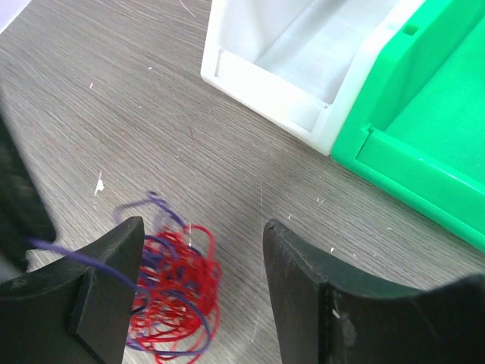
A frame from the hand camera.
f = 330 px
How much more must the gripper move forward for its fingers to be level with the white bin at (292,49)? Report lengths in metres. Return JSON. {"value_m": 0.183}
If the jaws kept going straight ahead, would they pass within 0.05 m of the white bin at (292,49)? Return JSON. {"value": false}
